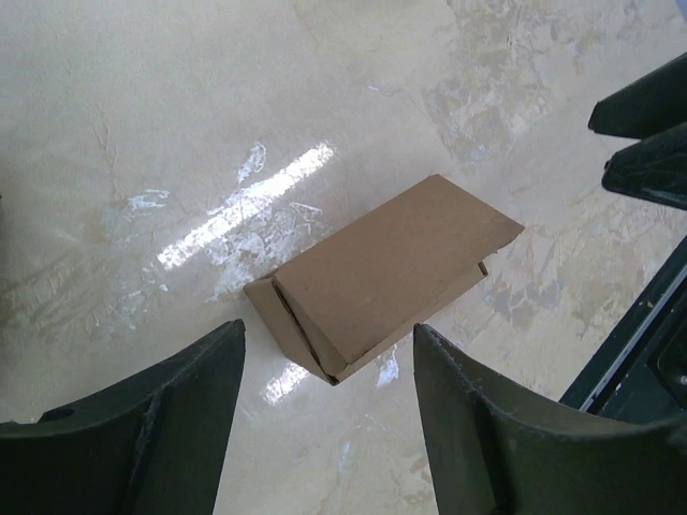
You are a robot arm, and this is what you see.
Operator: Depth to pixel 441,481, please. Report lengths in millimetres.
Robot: 104mm
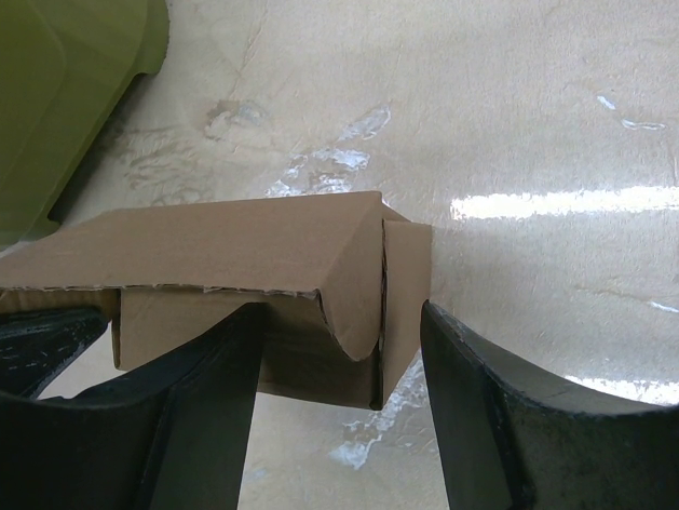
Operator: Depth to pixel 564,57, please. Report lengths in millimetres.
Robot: 204mm
